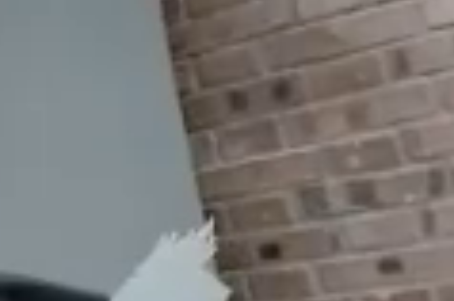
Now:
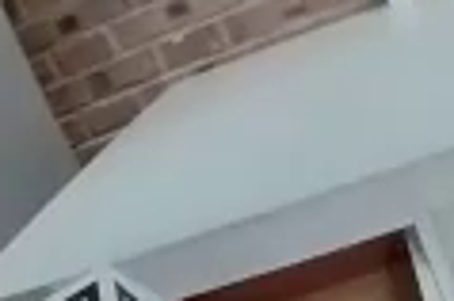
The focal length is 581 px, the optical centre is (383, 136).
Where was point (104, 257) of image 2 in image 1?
out of view
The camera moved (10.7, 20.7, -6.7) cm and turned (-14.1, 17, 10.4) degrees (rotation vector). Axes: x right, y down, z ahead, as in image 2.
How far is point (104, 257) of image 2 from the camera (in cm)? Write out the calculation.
In image 1: out of view, so can't triangulate
Depth ≈ 37.3 cm
